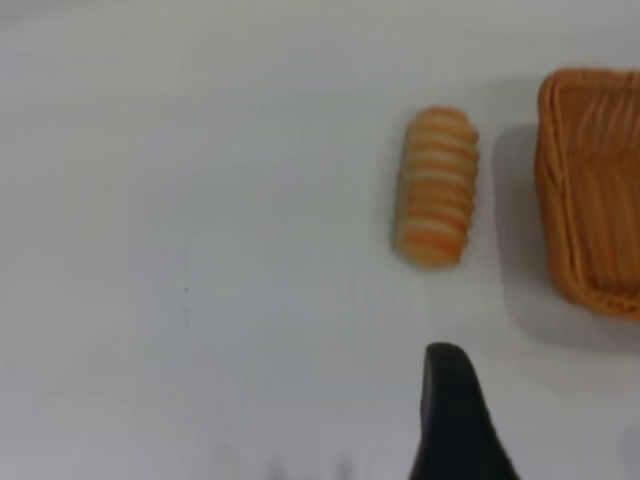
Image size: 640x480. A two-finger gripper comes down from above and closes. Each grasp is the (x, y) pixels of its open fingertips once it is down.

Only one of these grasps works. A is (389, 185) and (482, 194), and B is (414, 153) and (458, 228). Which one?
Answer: A

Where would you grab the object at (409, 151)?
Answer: [[387, 184], [484, 197]]

